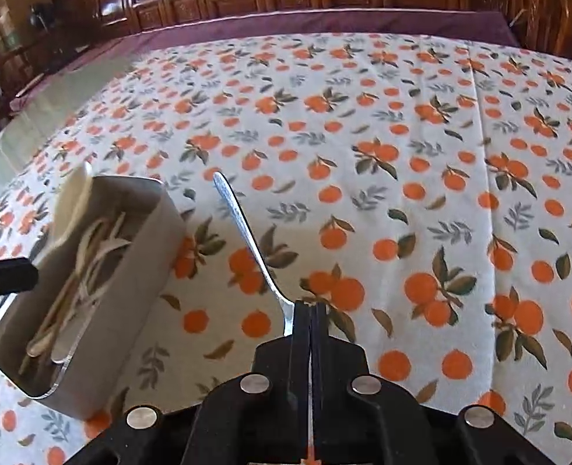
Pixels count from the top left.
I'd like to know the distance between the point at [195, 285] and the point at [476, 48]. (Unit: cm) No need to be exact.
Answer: 57 cm
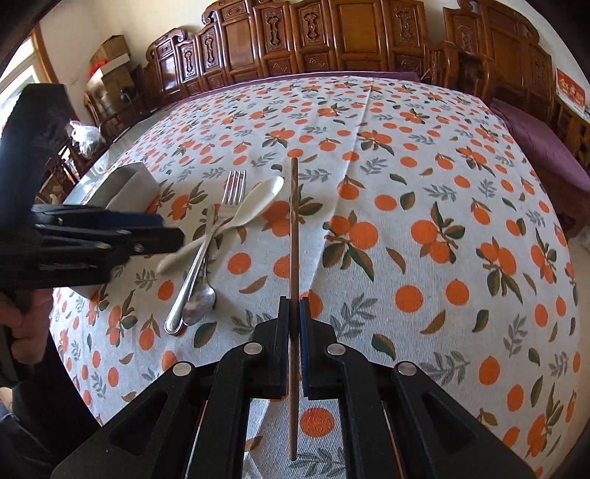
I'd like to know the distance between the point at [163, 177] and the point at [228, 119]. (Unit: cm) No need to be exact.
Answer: 19 cm
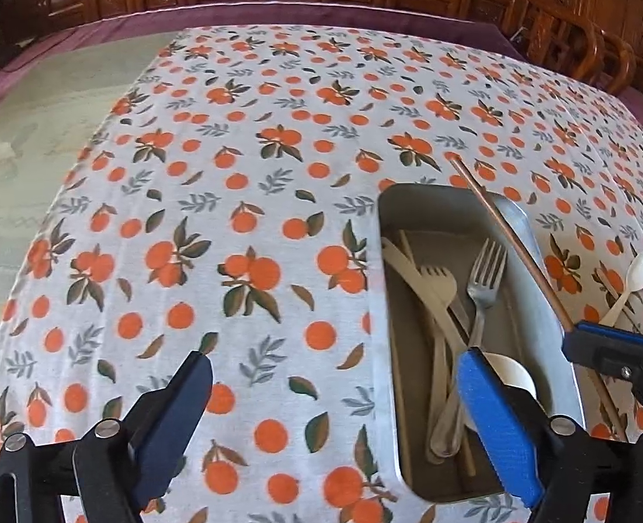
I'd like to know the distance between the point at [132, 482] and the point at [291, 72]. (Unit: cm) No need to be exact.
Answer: 49 cm
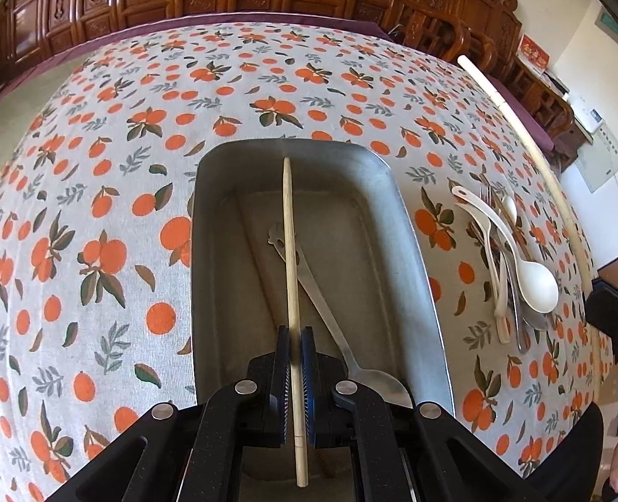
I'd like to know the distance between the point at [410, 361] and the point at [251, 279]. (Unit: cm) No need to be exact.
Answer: 12 cm
